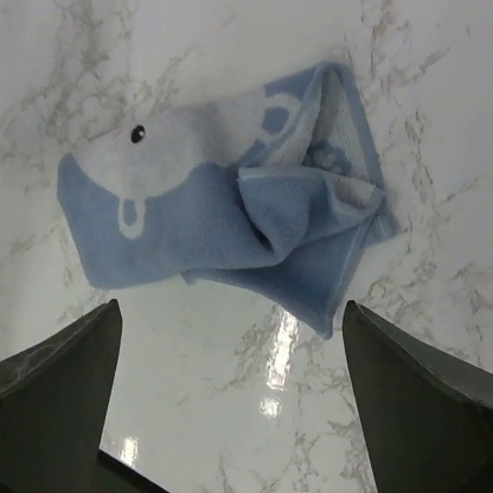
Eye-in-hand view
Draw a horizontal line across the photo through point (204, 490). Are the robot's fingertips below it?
No

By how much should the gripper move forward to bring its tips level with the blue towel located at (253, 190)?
13.1 centimetres

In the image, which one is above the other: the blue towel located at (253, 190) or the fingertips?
The blue towel located at (253, 190)

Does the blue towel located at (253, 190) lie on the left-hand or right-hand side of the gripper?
Right

